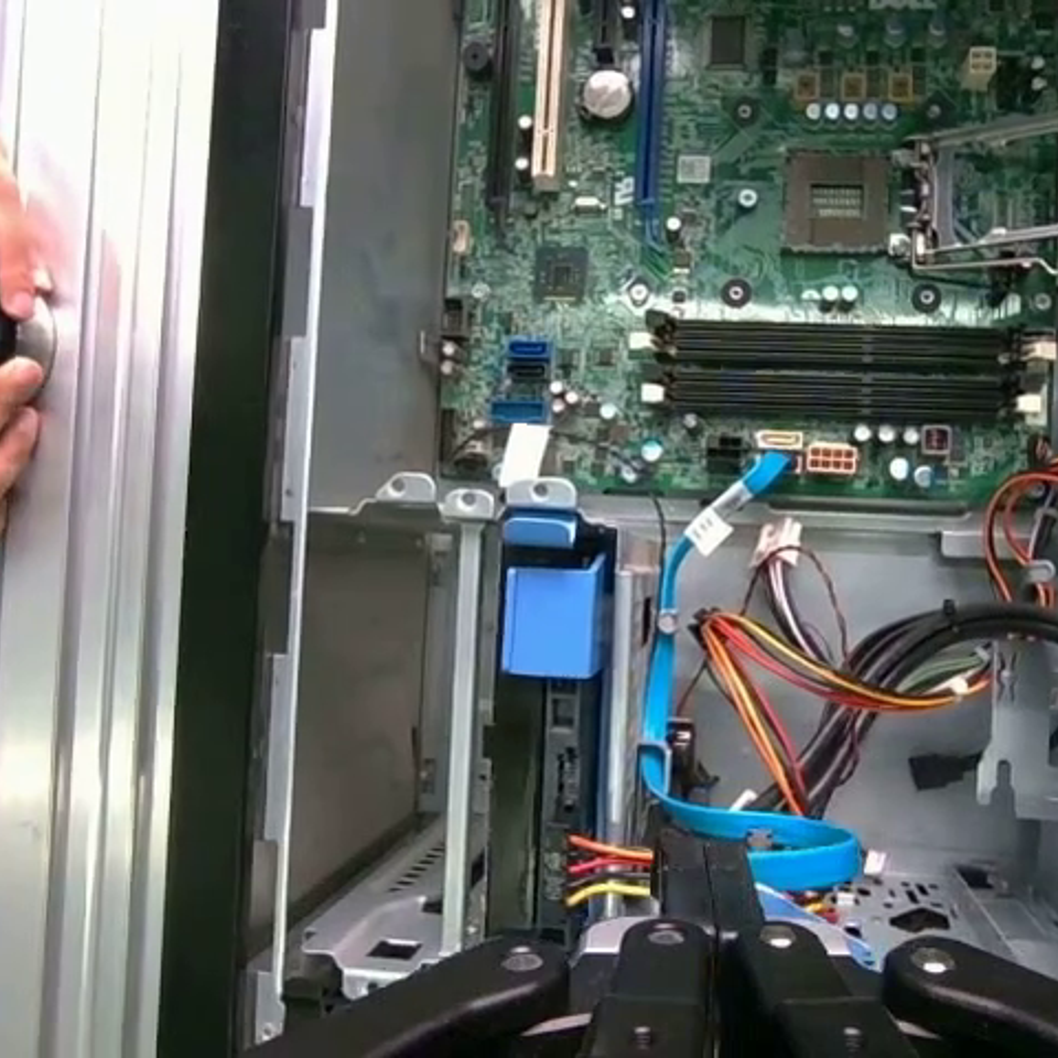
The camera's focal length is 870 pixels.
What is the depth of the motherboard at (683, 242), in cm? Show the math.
Physical size ≈ 23.4 cm
Opposite edges: (449, 235), (1046, 253)
Size in pixels = sqrt((1046 - 449)^2 + (253 - 235)^2) = 597 px
Distance from the camera = focal length * physical size / size in pixels = 870 * 23.4 / 597 = 34.1 cm
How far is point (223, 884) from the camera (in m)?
0.200
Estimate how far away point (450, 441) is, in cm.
35.5
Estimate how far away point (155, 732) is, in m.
0.389
